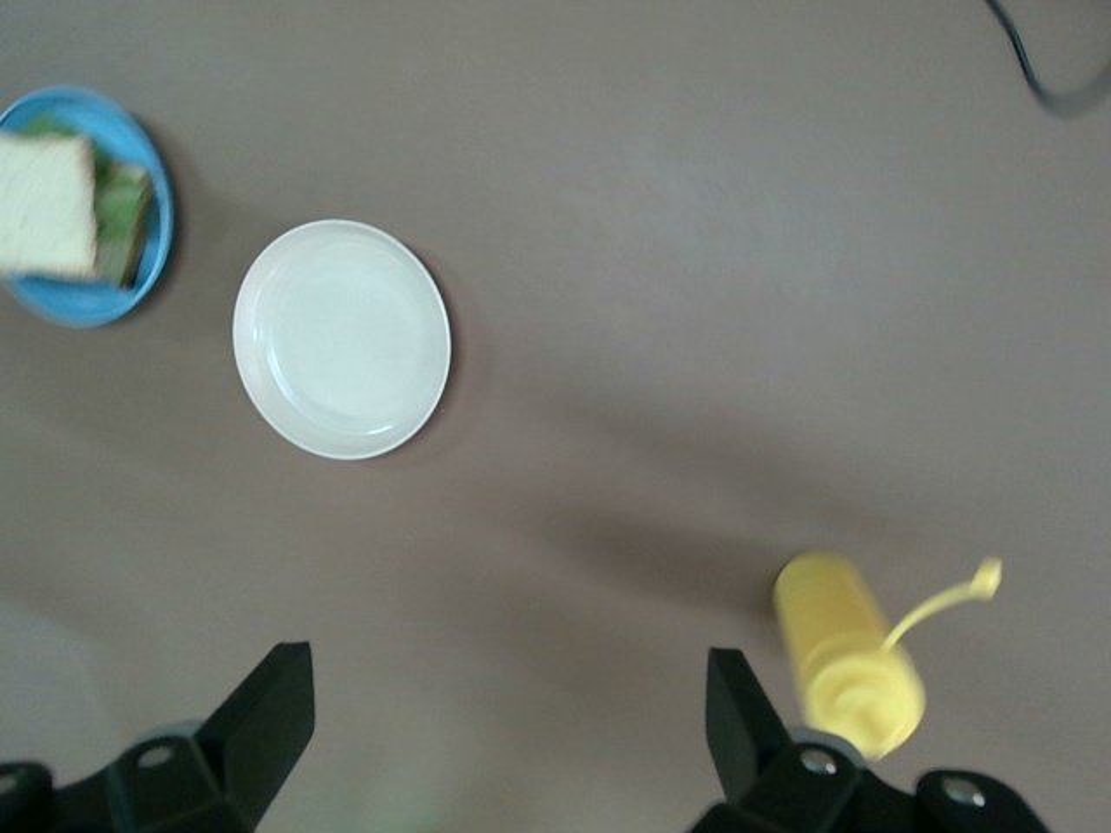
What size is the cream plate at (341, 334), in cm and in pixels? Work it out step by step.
Actual size ≈ 19.9 cm
Edges: (341, 221), (341, 459)
Apparent size = 459 − 221 = 238 px
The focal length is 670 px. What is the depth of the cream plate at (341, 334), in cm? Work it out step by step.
Depth = focal length × actual size ÷ apparent size = 670 × 19.9 ÷ 238 = 56.0 cm
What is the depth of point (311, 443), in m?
0.583
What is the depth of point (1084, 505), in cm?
48.3
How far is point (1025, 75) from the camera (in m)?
0.450
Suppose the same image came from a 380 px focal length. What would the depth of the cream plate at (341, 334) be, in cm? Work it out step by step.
Depth = focal length × actual size ÷ apparent size = 380 × 19.9 ÷ 238 = 31.8 cm
